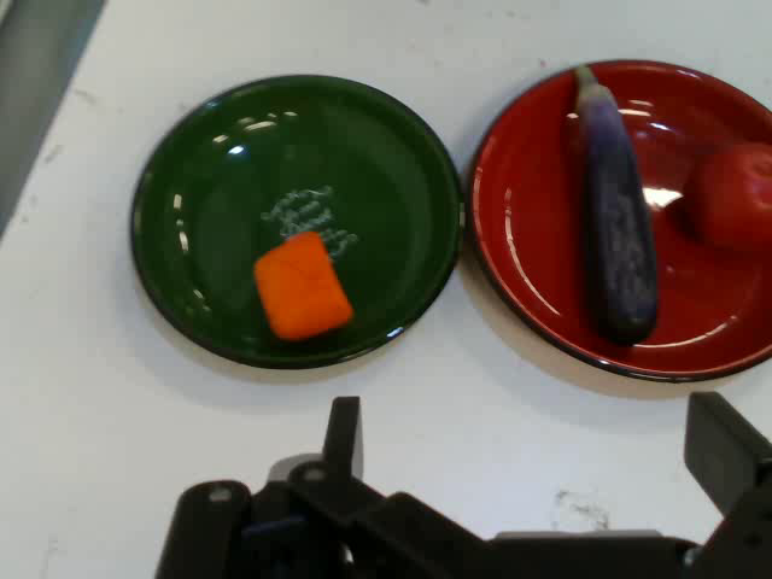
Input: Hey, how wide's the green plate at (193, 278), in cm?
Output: 22.1 cm
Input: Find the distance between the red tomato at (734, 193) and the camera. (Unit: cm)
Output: 47.7 cm
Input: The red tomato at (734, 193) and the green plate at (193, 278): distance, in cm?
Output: 35.9 cm
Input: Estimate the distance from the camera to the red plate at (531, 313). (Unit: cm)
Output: 46.6 cm
